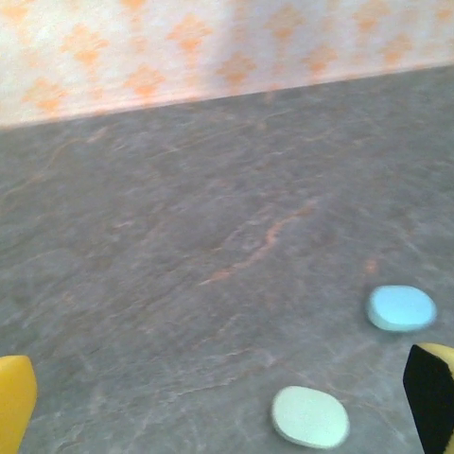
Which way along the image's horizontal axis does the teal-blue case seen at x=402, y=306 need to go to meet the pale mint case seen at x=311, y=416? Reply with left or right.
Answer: left
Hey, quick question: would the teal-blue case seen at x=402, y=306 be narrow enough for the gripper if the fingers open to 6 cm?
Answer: yes
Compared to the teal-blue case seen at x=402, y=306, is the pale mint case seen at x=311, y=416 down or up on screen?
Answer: down
